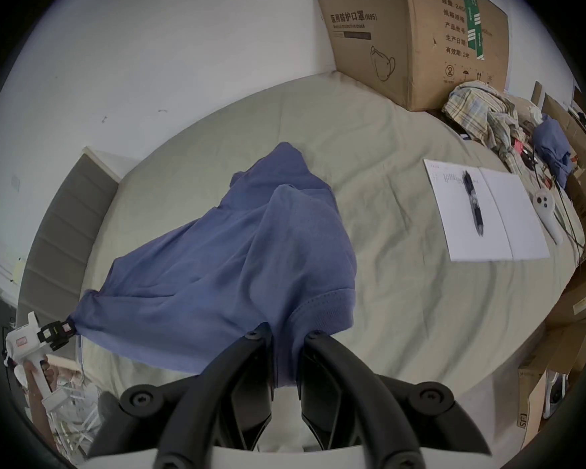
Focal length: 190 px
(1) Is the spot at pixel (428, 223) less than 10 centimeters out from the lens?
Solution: no
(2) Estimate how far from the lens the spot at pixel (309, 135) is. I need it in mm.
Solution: 426 millimeters
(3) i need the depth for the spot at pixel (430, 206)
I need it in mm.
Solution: 258 millimeters
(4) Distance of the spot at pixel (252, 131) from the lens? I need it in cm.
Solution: 52.1 centimeters
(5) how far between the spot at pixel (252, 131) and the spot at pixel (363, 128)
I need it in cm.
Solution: 32.6 centimeters
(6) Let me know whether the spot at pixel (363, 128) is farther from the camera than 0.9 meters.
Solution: no
